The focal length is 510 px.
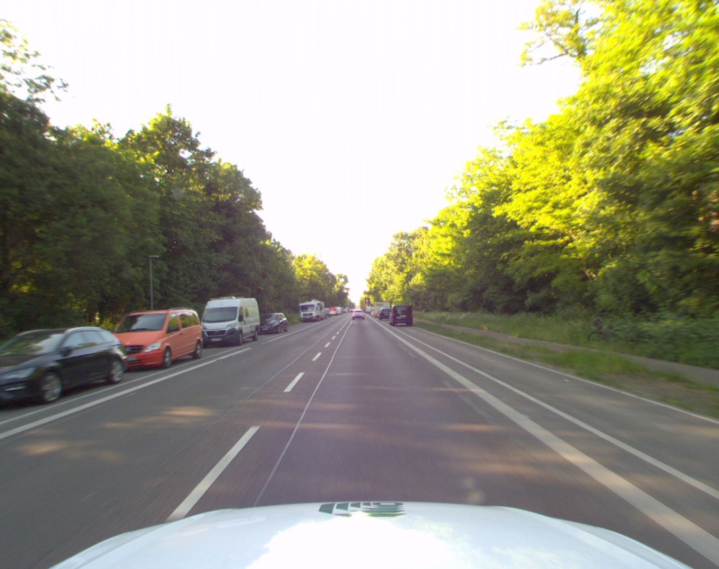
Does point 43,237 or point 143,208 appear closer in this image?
point 43,237

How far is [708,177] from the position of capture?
16.2 m

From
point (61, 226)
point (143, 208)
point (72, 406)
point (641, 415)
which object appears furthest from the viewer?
point (143, 208)

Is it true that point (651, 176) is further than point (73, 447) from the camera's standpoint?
Yes

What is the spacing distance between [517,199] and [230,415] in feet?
76.3

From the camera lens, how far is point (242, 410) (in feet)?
25.9

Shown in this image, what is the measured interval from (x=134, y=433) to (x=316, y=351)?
40.7 feet

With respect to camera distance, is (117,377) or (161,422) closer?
(161,422)

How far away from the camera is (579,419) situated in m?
6.87

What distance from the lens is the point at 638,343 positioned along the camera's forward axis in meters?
17.2

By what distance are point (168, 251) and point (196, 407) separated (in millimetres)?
33724

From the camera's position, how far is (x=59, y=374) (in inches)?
403

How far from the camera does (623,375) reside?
11.8 m

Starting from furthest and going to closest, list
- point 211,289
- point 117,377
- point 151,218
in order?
point 211,289
point 151,218
point 117,377

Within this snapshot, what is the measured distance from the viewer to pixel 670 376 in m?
11.1

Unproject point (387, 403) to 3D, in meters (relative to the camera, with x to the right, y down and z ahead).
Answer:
(0.45, 1.90, 8.23)

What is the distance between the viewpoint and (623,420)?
22.5ft

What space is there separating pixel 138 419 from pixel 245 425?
1.96m

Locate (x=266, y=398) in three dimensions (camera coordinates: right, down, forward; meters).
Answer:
(-1.63, 1.97, 8.89)

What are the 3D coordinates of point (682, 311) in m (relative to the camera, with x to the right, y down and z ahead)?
(10.40, 0.90, 16.73)

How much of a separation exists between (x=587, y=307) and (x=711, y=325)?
14.3 meters

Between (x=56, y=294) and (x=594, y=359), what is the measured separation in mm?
21876

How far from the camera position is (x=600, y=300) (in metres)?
21.8
